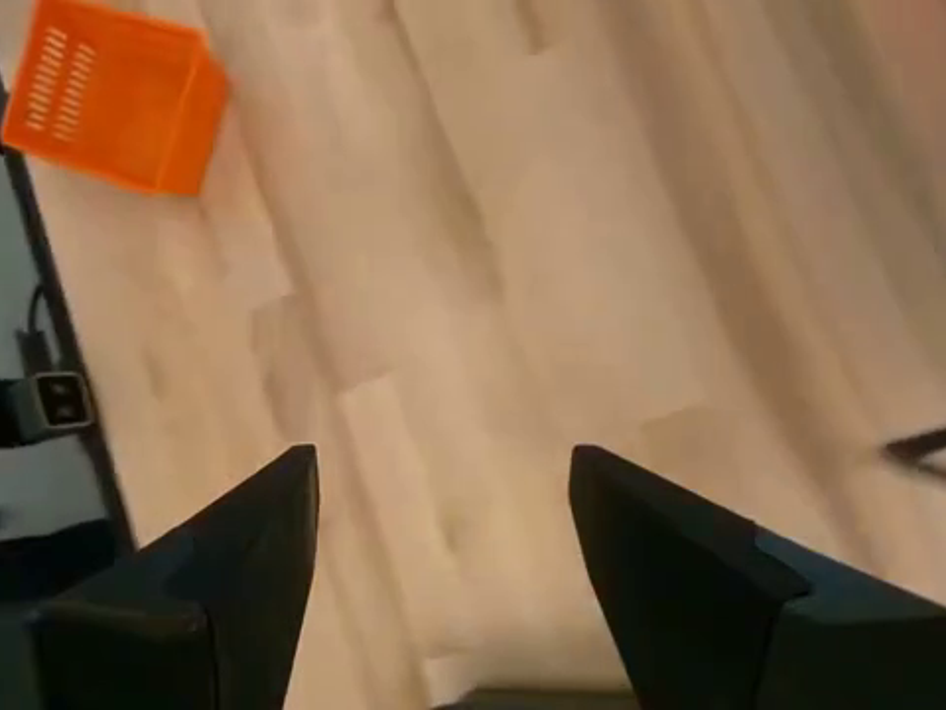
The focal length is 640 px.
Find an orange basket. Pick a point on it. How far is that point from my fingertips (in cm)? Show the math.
Where the fingertips would meet: at (456, 468), depth: about 10.9 cm
Orange basket: at (119, 87), depth: about 50.7 cm
Forward = object depth - fingertip depth = 50.7 - 10.9 = 39.8 cm
Right of the fingertips: about -23.1 cm
Down from the fingertips: about -23.6 cm
Total distance = sqrt(forward^2 + right^2 + down^2) = sqrt(39.8^2 + (-23.1)^2 + (-23.6)^2) = 51.7 cm
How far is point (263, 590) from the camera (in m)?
0.072
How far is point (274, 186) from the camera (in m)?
0.466
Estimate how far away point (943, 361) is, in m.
0.341
